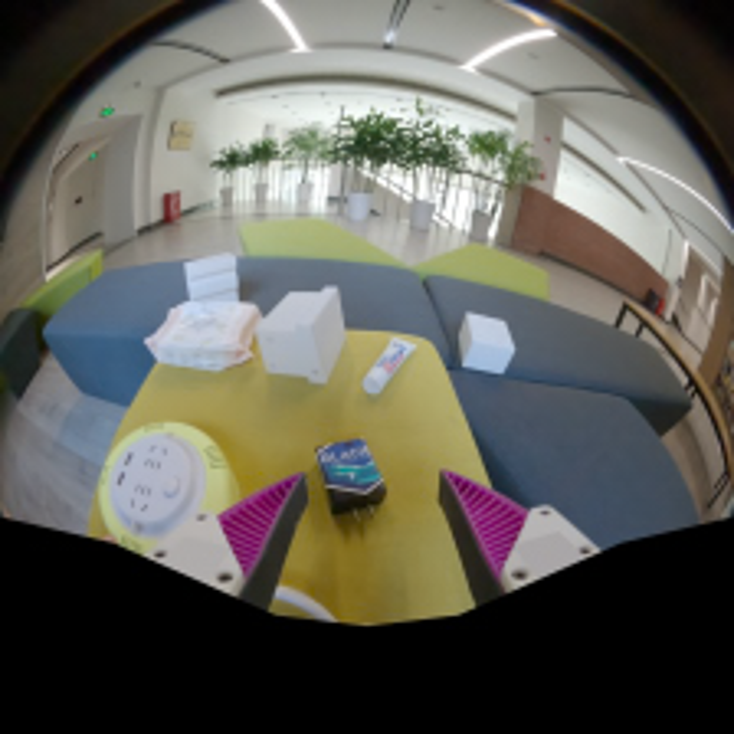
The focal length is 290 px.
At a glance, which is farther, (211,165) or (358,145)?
(211,165)

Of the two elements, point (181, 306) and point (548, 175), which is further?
point (548, 175)

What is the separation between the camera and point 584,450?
33.3cm

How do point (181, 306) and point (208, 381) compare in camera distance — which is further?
point (181, 306)

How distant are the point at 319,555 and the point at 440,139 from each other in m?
4.098

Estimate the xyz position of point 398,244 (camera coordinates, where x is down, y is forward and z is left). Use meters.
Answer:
(-1.249, 2.734, -0.312)

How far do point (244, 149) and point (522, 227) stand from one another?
5.399 m

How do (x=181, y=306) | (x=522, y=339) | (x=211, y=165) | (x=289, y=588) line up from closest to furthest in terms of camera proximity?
1. (x=289, y=588)
2. (x=181, y=306)
3. (x=522, y=339)
4. (x=211, y=165)

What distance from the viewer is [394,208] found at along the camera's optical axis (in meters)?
4.056

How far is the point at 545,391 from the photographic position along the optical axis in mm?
440

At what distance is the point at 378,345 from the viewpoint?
399mm

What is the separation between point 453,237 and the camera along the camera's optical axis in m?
3.507

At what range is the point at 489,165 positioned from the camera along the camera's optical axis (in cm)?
313.4

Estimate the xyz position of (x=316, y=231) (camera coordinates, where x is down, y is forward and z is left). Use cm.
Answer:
(-59.5, 114.9, 22.5)

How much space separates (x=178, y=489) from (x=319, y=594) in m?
0.126

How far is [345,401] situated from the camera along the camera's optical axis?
0.312m

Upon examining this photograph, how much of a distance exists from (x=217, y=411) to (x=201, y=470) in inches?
4.40

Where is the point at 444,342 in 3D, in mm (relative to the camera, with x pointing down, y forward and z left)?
(-46, 534, -146)

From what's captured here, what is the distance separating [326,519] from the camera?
20.6cm

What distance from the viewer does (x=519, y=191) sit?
10.693 feet

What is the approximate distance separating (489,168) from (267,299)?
431.6 centimetres

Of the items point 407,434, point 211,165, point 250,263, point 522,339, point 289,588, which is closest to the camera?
point 289,588

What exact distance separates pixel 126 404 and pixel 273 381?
771mm
